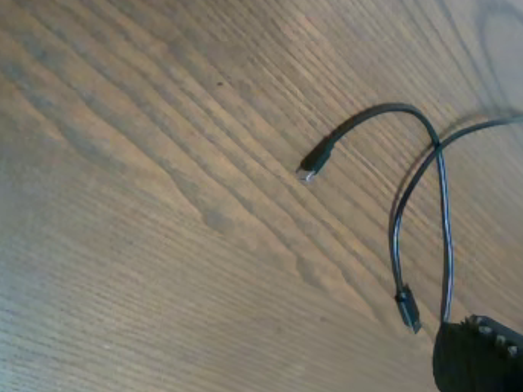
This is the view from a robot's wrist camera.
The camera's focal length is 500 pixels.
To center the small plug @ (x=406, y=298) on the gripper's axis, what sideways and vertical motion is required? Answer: right 0.153 meters; down 0.187 meters
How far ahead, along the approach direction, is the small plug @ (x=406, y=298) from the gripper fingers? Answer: 0.232 meters
